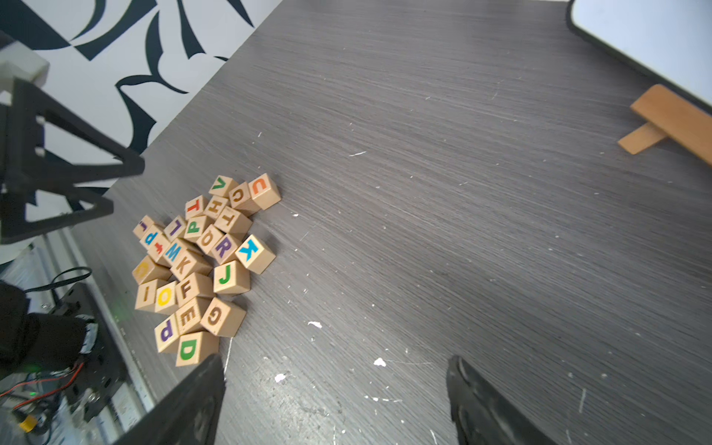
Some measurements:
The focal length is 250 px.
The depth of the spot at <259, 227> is 0.347 metres.
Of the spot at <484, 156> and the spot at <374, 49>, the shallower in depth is the spot at <484, 156>.
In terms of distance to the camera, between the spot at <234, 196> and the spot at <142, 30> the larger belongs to the spot at <142, 30>.
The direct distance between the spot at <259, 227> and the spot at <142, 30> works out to 0.484 metres.
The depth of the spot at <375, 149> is 0.343 metres.
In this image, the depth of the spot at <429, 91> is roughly 0.358 metres.
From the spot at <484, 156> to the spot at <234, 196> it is 0.320 metres.
